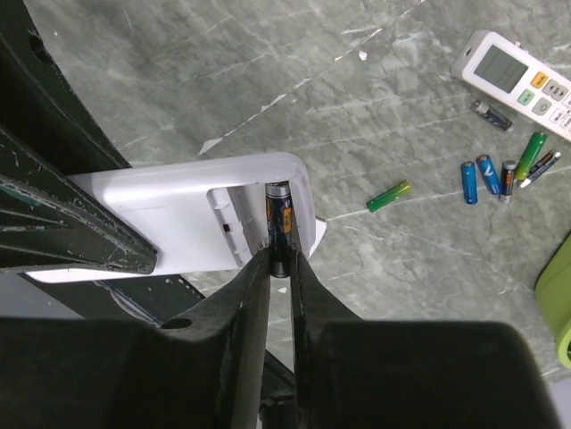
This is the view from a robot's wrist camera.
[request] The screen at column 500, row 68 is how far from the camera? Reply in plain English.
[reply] From where the picture was taken, the screen at column 500, row 68 is about 259 millimetres away.
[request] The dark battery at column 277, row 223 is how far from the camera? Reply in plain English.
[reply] From where the picture was taken, the dark battery at column 277, row 223 is about 131 millimetres away.
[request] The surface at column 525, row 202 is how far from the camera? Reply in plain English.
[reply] From where the picture was taken, the surface at column 525, row 202 is about 350 millimetres away.
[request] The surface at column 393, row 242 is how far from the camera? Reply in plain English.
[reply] From where the picture was taken, the surface at column 393, row 242 is about 363 millimetres away.
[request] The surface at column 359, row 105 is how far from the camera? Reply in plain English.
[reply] From where the picture was taken, the surface at column 359, row 105 is about 285 millimetres away.
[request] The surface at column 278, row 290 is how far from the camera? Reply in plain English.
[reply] From where the picture was taken, the surface at column 278, row 290 is about 385 millimetres away.
